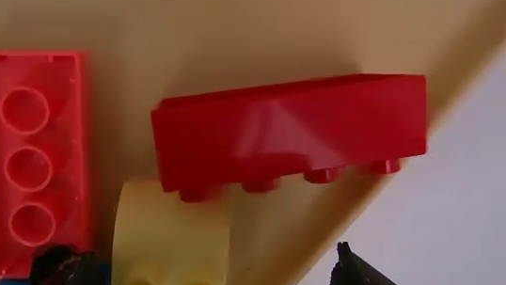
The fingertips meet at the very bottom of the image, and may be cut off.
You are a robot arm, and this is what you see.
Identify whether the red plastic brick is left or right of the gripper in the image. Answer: Right
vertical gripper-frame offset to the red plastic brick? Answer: Up by 3.6 cm
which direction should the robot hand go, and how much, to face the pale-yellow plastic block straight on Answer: Left by 1.2 cm, up by 0.2 cm
